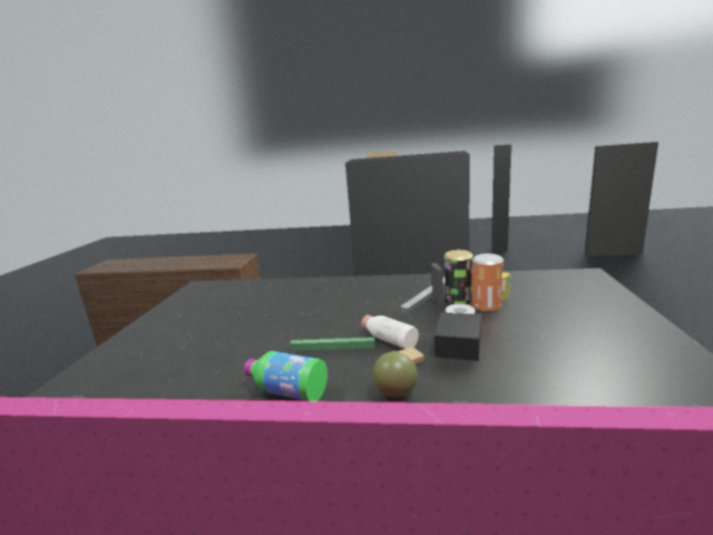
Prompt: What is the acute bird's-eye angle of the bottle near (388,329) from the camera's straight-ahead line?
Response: Approximately 43 degrees.

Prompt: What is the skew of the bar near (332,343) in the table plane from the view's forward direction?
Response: Approximately 84 degrees.

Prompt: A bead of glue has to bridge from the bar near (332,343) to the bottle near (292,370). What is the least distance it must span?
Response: Approximately 3.9 inches.

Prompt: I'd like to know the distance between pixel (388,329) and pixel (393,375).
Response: Approximately 7.6 inches.

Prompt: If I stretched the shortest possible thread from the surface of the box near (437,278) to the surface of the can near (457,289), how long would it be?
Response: Approximately 0.4 inches.

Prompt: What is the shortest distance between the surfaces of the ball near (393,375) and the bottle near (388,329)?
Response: Approximately 3.6 inches.

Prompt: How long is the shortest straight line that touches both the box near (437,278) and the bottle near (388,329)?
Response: Approximately 7.1 inches.

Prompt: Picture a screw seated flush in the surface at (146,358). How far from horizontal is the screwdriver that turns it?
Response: Approximately 90 degrees.

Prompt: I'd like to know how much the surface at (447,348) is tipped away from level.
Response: Approximately 90 degrees.

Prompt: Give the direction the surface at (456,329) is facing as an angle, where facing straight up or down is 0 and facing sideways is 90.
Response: Approximately 0 degrees.

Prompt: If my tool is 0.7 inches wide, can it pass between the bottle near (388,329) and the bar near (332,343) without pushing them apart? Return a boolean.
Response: False

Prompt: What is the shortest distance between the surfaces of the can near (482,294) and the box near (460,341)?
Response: Approximately 4.4 inches.

